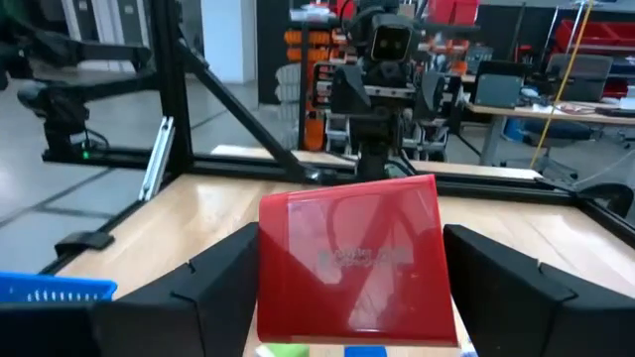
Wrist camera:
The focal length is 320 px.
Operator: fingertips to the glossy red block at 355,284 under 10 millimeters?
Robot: no
